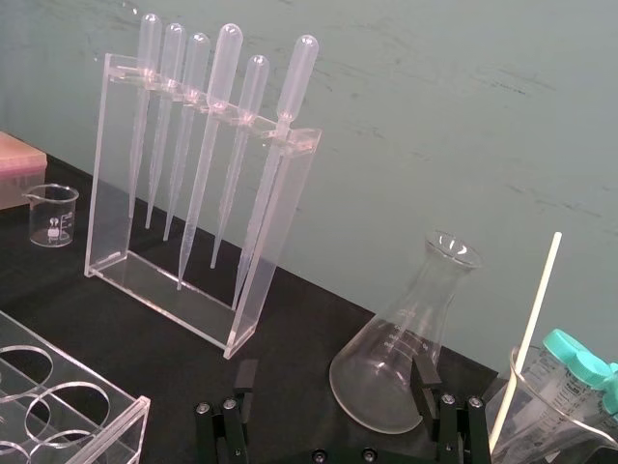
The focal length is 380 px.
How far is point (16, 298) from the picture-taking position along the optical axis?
294 millimetres

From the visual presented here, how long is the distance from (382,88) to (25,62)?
80.3 cm

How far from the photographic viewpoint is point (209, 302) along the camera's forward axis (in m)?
0.354

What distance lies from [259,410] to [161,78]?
0.249 m

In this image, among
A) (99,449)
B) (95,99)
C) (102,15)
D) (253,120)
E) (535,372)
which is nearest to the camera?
(99,449)

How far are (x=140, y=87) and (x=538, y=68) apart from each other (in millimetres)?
521

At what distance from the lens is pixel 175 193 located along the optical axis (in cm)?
29.5

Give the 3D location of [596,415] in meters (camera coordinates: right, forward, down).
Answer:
(0.187, 0.249, 0.117)

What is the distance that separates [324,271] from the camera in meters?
0.739

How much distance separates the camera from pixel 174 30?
250 mm

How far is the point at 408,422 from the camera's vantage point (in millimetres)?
290

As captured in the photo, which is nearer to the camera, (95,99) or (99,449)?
(99,449)

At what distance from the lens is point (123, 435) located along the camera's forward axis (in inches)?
6.57

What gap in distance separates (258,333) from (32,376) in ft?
0.547

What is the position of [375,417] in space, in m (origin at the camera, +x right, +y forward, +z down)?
(0.047, 0.284, 0.134)

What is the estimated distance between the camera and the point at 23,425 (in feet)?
0.499

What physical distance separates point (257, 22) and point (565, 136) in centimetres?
51.5

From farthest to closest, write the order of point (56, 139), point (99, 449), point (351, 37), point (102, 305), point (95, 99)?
point (56, 139) → point (95, 99) → point (351, 37) → point (102, 305) → point (99, 449)

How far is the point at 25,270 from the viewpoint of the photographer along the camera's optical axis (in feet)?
1.057

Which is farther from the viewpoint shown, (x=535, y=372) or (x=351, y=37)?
(x=351, y=37)

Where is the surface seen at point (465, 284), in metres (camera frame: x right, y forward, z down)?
(0.262, 0.649, 0.080)

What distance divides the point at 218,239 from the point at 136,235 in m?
0.176

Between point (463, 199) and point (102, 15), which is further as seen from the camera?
point (102, 15)
